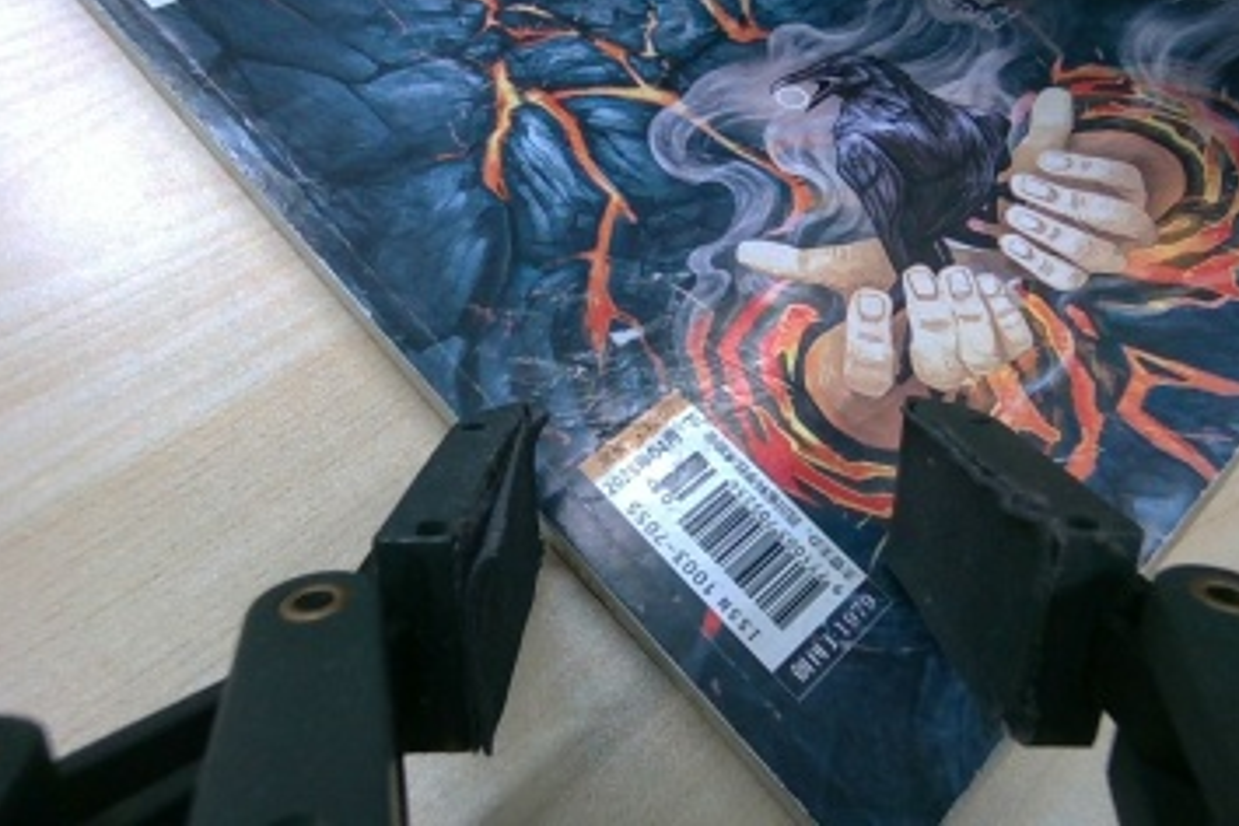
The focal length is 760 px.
The distance between the lens and the book is 132 millimeters.
The span of the barcode label seen at <722, 523> along its longest direction is 38 millimeters.
The width across the barcode label seen at <722, 523> works out to 16 millimeters.
The Euclidean distance from the book seen at <628, 197> to the barcode label seen at <722, 523> measures 63 millimeters.
